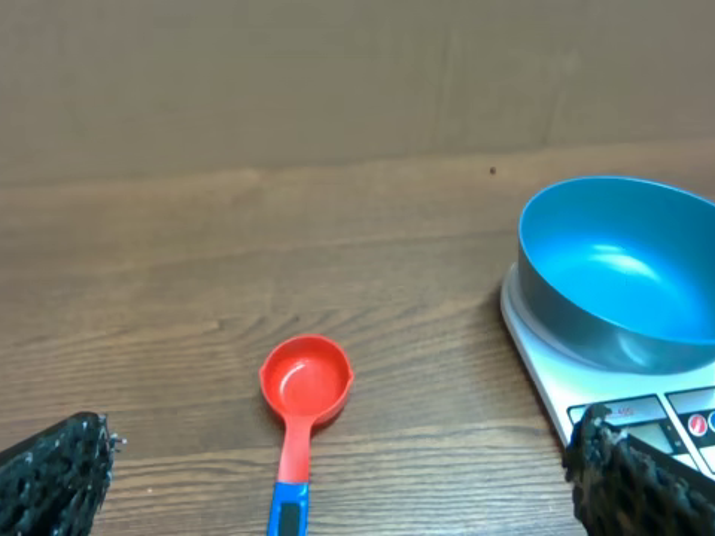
Is the white scale at pixel [703, 414] beyond a 20 cm straight-line reach from the fingertips of the gripper?
1: Yes
2: No
1
Looking at the picture, are the fingertips to the right or to the left of the light blue bowl at pixel [657, 285]?
1: right
2: left
2
Looking at the frame, which way is the white scale at pixel [703, 414] from the light blue bowl at pixel [657, 285], up or down?
1: down
2: up
1
Will the fingertips stop short of the light blue bowl at pixel [657, 285] if the gripper is pushed forward 53 cm?
1: No
2: Yes
1
